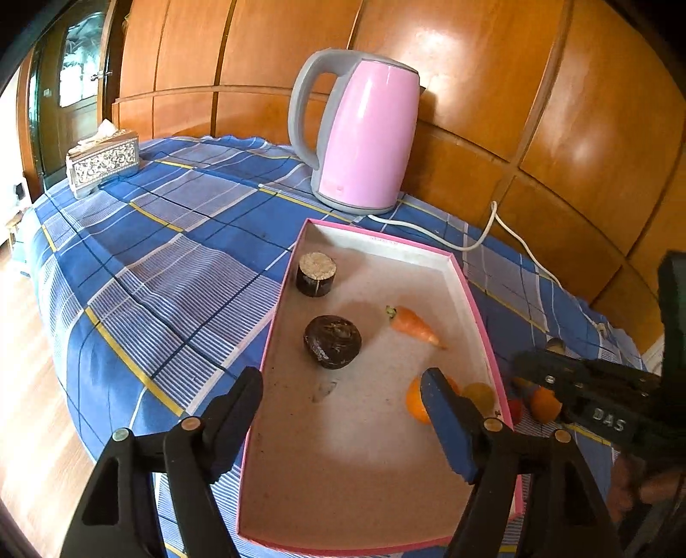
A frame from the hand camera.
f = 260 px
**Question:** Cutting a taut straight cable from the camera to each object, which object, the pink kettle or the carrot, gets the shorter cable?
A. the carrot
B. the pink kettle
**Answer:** A.

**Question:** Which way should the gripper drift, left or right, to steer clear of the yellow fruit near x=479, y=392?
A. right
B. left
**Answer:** B.

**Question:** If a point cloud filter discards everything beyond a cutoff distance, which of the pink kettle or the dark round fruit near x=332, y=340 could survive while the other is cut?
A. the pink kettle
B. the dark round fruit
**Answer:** B.

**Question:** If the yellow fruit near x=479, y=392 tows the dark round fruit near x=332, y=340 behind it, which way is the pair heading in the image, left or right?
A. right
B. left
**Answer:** A.

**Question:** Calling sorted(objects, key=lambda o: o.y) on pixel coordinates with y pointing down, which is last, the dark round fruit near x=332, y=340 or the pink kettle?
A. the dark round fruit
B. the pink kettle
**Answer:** A.

